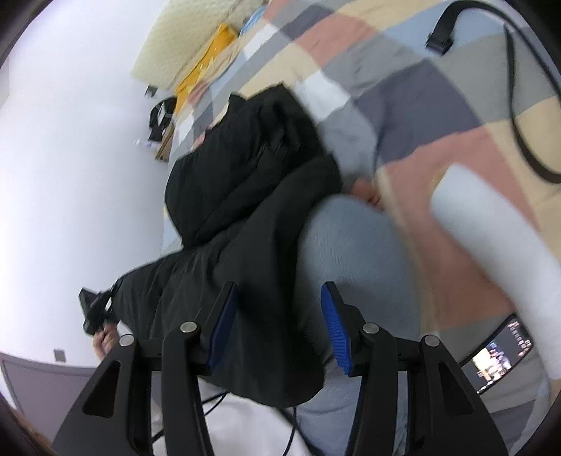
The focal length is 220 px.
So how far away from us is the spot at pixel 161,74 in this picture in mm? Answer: 1030
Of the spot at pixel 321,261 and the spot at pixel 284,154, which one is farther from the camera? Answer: spot at pixel 284,154
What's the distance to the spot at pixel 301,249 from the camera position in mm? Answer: 155
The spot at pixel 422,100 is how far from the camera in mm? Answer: 223
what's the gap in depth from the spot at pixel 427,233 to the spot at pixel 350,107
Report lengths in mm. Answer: 94
